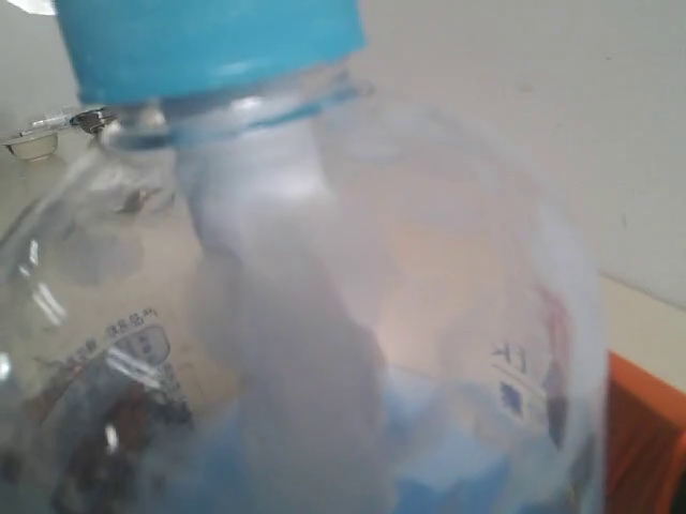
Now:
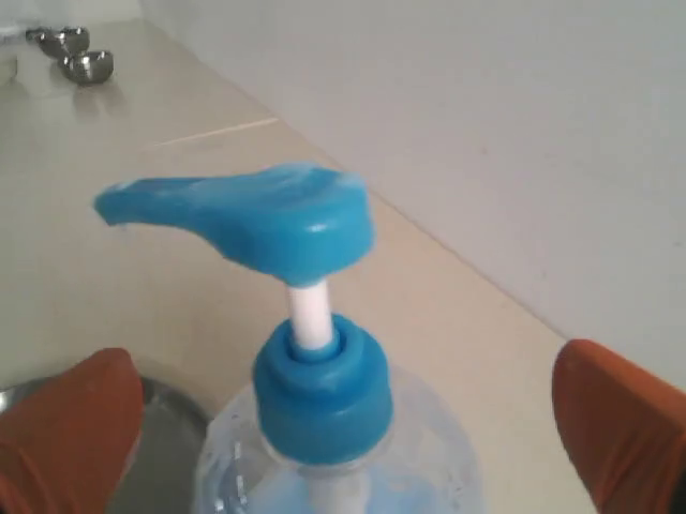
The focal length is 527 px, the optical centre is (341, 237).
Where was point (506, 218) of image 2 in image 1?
[553, 161]
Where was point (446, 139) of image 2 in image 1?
[469, 92]
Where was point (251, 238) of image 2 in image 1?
moved
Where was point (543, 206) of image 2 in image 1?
[598, 124]
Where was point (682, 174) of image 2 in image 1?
out of view
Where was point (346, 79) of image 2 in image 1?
[355, 72]
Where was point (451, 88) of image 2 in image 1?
[467, 27]
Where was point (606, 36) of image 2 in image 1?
out of view
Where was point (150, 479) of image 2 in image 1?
on the gripper
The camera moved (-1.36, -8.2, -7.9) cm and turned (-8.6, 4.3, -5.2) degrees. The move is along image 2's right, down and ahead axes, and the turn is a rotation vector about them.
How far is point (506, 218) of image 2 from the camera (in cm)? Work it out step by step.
Match in image 1: (553, 161)
Lens distortion: small
Without the rotation = (553, 161) rotated by (8.6, -4.3, 5.2) degrees = (524, 99)
Shift in y = 99 − 218 = -119 px
Pixels from centre = 99 − 237 = -138 px
Depth = (focal length × move down − pixels from centre × move ahead) / shift = (527 × (-8.2) − (-138) × (-7.9)) / (-119) = (-4321.4 − 1090.2) / (-119) = -5411.6 / (-119) = 45.5 cm
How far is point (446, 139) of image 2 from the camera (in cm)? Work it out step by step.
Match in image 1: (469, 92)
Lens distortion: small
Without the rotation = (469, 92) rotated by (8.6, -4.3, 5.2) degrees = (450, 17)
Shift in y = 17 − 139 = -122 px
Pixels from centre = 17 − 237 = -220 px
Depth = (focal length × move down − pixels from centre × move ahead) / shift = (527 × (-8.2) − (-220) × (-7.9)) / (-122) = (-4321.4 − 1738) / (-122) = -6059.4 / (-122) = 49.7 cm
